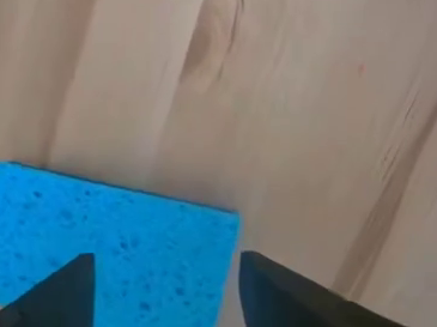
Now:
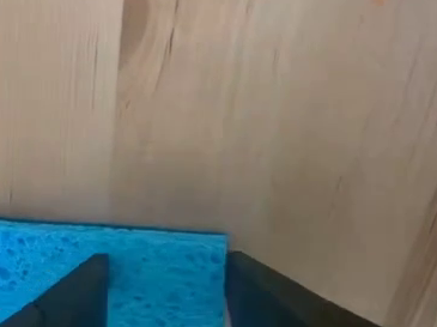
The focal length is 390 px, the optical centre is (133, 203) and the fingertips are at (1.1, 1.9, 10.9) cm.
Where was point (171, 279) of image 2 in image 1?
[197, 238]
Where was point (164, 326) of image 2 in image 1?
[185, 271]
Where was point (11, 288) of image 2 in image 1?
[71, 227]
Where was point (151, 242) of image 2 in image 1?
[186, 209]
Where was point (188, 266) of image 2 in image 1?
[211, 230]
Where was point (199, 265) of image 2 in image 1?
[220, 230]
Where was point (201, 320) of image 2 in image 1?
[213, 270]
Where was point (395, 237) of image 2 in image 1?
[347, 230]
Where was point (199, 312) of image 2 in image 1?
[212, 264]
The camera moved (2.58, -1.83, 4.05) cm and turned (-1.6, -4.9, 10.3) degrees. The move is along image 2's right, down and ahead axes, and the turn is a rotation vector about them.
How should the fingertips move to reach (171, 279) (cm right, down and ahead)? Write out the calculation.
In image 1: (197, 238)
Lens distortion: small
Corrected for the turn = (197, 238) rotated by (1.6, 4.9, -10.3) degrees = (236, 212)
Disparity in y = 212 - 279 = -67 px
Pixels from centre = 212 - 203 = 9 px
Depth = (focal length * move down - pixels from centre * move ahead) / disparity = (390 * (-1.83) - 9 * 4.05) / (-67) = (-713.7 - 36.45) / (-67) = -750.15 / (-67) = 11.2 cm
Right of the camera = (x - centre x) * depth / focal length = (171 - 133) * 11.2 / 390 = 1.1 cm
Down from the camera = (y - centre y) * depth / focal length = (279 - 203) * 11.2 / 390 = 2.2 cm
Offset = (right, down, depth) - fingertips = (1.1, 2.2, 11.2) - (1.1, 1.9, 10.9) = (0.0, 0.3, 0.3) cm
Would the fingertips close on that exact spot? yes
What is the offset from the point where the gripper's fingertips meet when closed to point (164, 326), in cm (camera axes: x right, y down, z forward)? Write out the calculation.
In image 1: (185, 271)
Lens distortion: small
Corrected for the turn = (185, 271) rotated by (1.6, 4.9, -10.3) degrees = (230, 247)
Disparity in y = 247 - 326 = -79 px
Pixels from centre = 247 - 203 = 44 px
Depth = (focal length * move down - pixels from centre * move ahead) / disparity = (390 * (-1.83) - 44 * 4.05) / (-79) = (-713.7 - 178.2) / (-79) = -891.9 / (-79) = 11.3 cm
Right of the camera = (x - centre x) * depth / focal length = (164 - 133) * 11.3 / 390 = 0.9 cm
Down from the camera = (y - centre y) * depth / focal length = (326 - 203) * 11.3 / 390 = 3.6 cm
Offset = (right, down, depth) - fingertips = (0.9, 3.6, 11.3) - (1.1, 1.9, 10.9) = (-0.2, 1.7, 0.4) cm
Would the fingertips close on that exact spot? maybe
